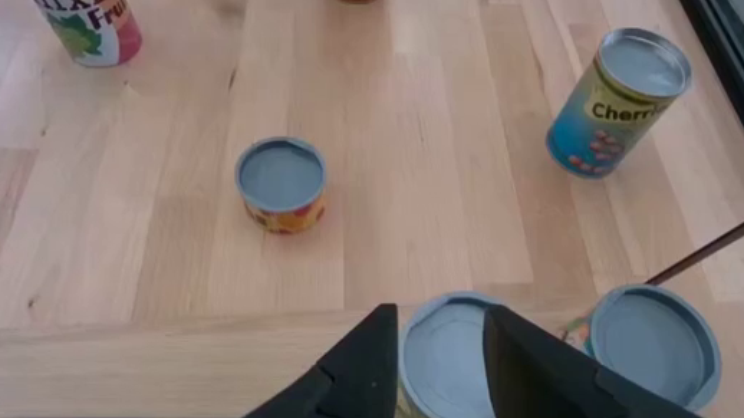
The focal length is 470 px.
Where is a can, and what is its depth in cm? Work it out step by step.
Pixel: (635, 78)
Opposite edges: (583, 73), (647, 131)
Apparent span = √((647 − 583)² + (131 − 73)²) = 86 px
Actual span ≈ 6.4 cm
Depth = focal length × actual span / apparent span = 470 × 6.4 / 86 = 35.0 cm
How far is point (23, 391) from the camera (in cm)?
23.6
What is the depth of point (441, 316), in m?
0.221
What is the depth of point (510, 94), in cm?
43.3
